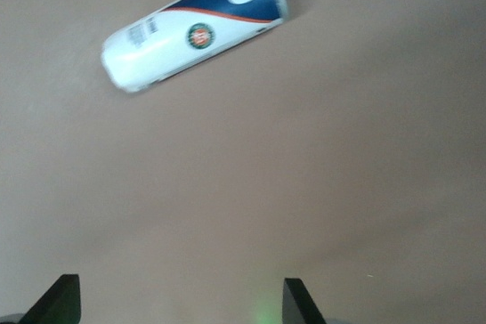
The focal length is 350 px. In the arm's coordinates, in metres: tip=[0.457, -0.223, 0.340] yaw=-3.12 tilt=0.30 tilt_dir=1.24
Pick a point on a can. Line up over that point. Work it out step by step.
Can: at (239, 6)
Going straight down, the gripper lands at: (222, 121)
Gap right in the picture ≈ 0.023 m
Gap up in the picture ≈ 0.143 m
Picture right, in the arm's axes = (cos(yaw), sin(yaw)) = (cos(-3.12), sin(-3.12)) = (-1.000, -0.022)
Picture up, in the arm's axes = (-sin(yaw), cos(yaw)) = (0.022, -1.000)
Move = gap right × picture right + gap up × picture up = 0.023 × (-1.000, -0.022) + 0.143 × (0.022, -1.000) = (-0.020, -0.144) m
New position = tip + move = (0.457, -0.223) + (-0.020, -0.144) = (0.437, -0.367) m
Distance to move = √((-0.020)² + (-0.144)²) = 0.145 m
Already lined up (within 0.02 m)? 0.145 ≥ 0.02, so no
